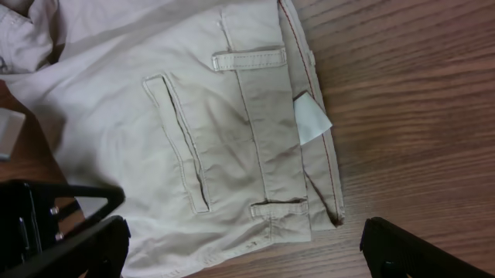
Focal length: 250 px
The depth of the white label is 22.0 centimetres.
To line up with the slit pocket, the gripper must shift left.
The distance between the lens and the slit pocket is 25.2 centimetres.
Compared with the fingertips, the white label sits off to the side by 5.8 centimetres to the right.
